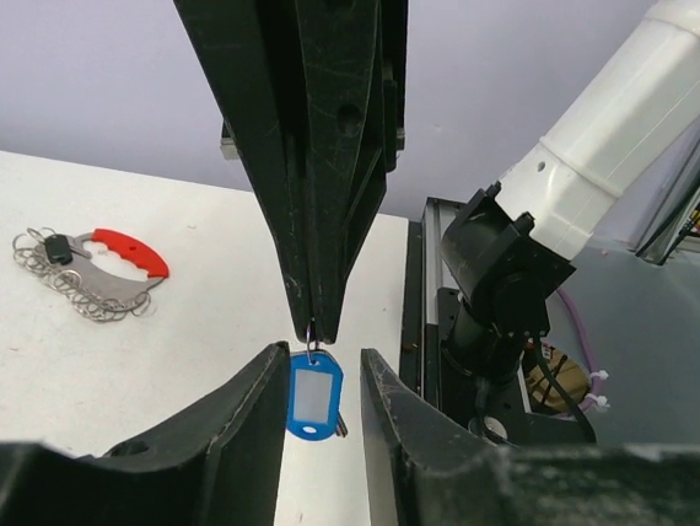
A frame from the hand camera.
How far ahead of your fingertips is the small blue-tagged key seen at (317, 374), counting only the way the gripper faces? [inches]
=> Approximately 0.3 in
